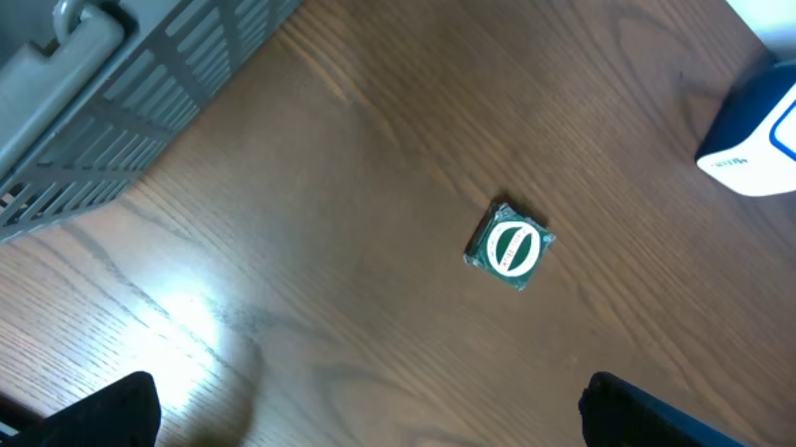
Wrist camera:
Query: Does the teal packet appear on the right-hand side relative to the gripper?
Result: Yes
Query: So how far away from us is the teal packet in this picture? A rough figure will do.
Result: About 16 inches
